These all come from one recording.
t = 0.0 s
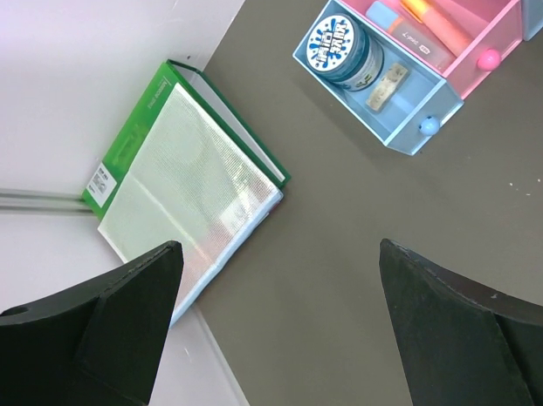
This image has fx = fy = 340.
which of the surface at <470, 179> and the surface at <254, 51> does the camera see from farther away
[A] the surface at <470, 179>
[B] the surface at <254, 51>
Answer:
B
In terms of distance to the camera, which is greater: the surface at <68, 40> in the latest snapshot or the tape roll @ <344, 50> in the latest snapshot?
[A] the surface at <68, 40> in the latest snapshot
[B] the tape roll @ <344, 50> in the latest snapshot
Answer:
A
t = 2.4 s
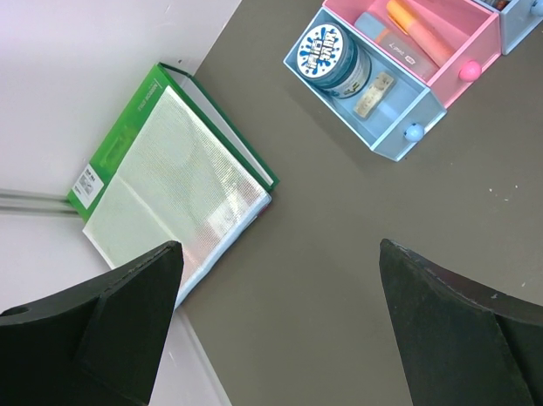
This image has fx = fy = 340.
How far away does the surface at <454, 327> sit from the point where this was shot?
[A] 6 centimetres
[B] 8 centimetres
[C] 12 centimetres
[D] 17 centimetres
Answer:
B
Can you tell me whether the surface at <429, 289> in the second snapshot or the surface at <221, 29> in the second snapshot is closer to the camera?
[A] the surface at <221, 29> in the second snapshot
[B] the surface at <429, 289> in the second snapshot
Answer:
B
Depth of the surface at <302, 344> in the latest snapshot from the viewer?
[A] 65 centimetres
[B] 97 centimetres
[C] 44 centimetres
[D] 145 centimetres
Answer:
C
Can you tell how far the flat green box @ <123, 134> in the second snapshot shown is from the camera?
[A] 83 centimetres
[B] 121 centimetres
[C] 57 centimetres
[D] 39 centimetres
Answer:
C
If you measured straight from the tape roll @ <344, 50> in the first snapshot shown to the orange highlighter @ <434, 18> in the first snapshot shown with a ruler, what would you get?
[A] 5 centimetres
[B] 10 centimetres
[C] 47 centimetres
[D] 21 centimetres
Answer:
B
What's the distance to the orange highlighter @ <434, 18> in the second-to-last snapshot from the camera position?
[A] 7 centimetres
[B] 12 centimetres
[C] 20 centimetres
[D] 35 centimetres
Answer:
D
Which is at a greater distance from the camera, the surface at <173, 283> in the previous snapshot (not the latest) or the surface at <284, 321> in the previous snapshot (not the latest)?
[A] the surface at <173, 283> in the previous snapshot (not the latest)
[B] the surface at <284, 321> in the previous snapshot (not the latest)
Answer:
B
